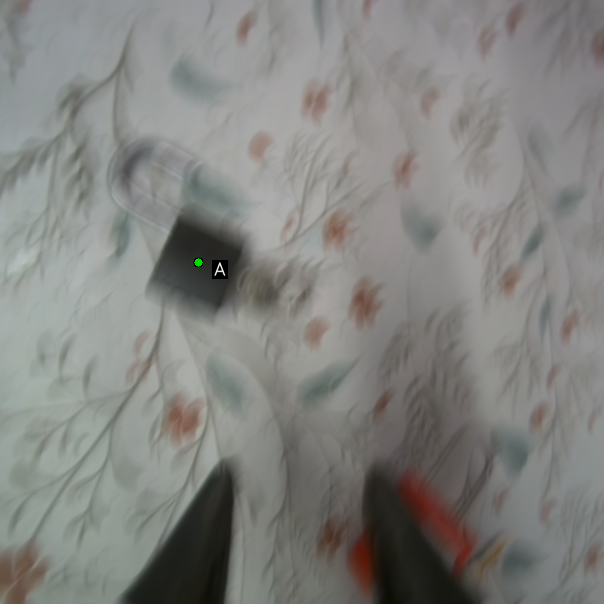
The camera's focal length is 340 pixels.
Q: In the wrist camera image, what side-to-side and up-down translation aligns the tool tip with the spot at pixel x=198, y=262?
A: Approximately 3.9 centimeters left and 3.8 centimeters up.
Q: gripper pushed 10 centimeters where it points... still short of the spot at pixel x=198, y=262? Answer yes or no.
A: No
